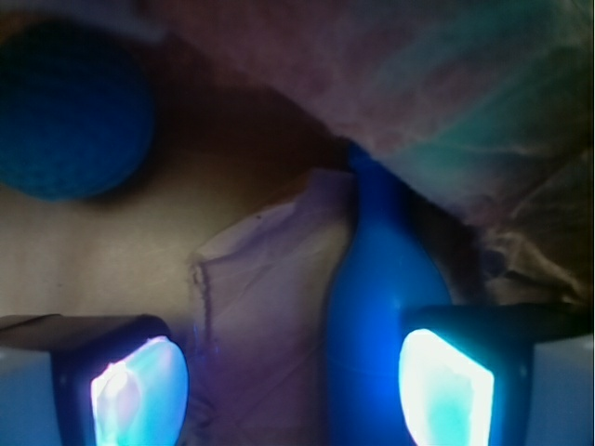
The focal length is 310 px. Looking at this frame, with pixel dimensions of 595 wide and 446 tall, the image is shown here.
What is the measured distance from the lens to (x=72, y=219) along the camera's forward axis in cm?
8.6

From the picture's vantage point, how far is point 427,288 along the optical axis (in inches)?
3.19

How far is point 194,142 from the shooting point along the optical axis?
94mm

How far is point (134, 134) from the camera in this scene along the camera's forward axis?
7.9 centimetres

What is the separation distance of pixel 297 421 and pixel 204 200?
71mm

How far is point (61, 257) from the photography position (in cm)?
8.5

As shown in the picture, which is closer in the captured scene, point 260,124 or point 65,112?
point 65,112

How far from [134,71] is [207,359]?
0.082 metres

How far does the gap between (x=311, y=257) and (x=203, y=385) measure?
4.8cm

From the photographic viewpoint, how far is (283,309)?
0.090 m

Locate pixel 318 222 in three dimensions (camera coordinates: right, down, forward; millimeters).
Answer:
(11, -1, 94)

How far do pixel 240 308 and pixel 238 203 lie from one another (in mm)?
31

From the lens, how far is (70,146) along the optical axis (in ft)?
0.220

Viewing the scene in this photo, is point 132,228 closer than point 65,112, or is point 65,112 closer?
point 65,112

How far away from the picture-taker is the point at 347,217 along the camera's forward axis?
3.79 inches

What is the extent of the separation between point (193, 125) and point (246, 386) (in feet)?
0.260

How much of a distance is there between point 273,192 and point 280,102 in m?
0.030

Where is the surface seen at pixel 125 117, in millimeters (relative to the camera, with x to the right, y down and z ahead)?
(-39, -28, 75)

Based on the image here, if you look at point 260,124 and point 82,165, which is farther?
point 260,124

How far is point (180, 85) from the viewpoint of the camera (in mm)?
92

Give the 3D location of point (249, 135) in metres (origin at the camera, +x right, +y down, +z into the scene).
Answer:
(-0.010, -0.029, 0.096)
